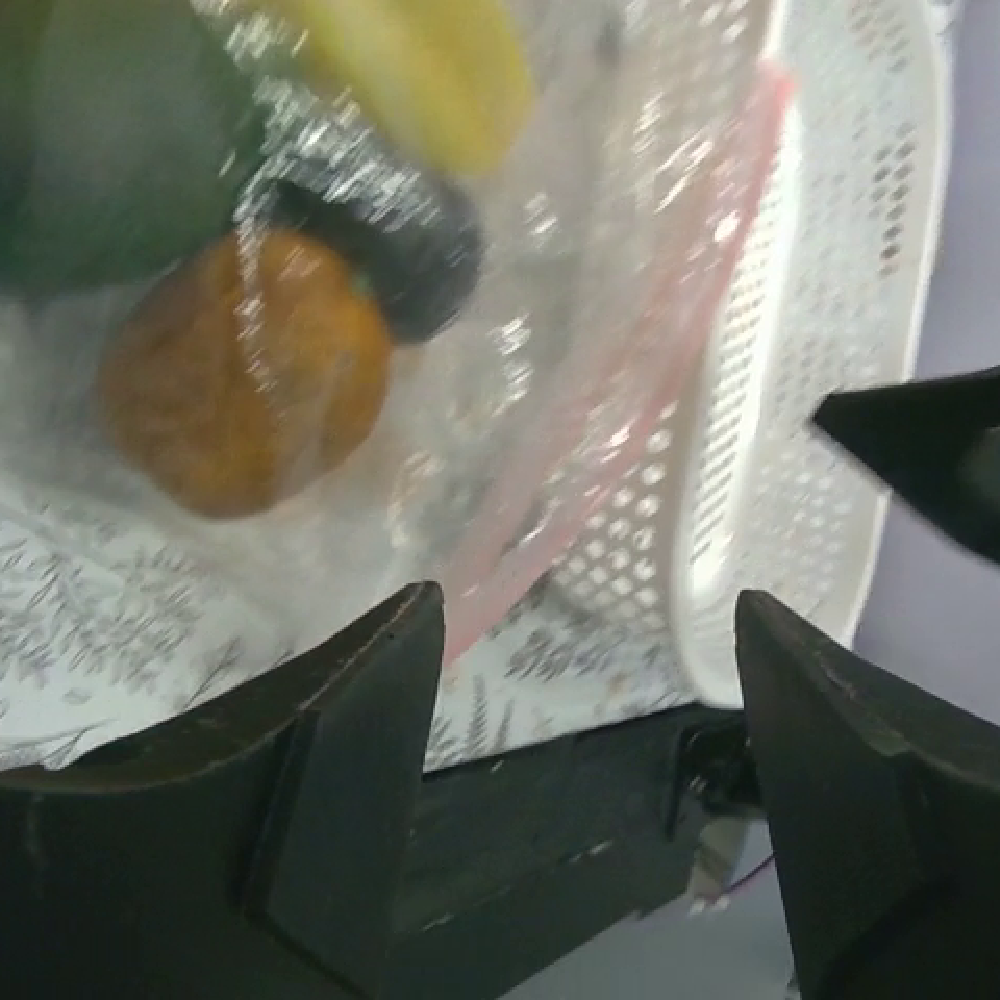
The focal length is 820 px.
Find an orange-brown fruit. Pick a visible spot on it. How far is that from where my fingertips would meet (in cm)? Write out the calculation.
Where the fingertips would meet: at (586, 606), depth ≈ 14.9 cm
Orange-brown fruit: at (242, 386), depth ≈ 17.8 cm
Forward = object depth - fingertip depth = 17.8 - 14.9 = 2.9 cm
Right of the fingertips ≈ -7.6 cm
Down from the fingertips ≈ -4.5 cm
Distance = sqrt(forward^2 + right^2 + down^2) = sqrt(2.9^2 + (-7.6)^2 + (-4.5)^2) = 9.3 cm
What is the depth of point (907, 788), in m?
0.071
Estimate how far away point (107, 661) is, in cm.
21.3
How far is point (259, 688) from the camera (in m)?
0.095
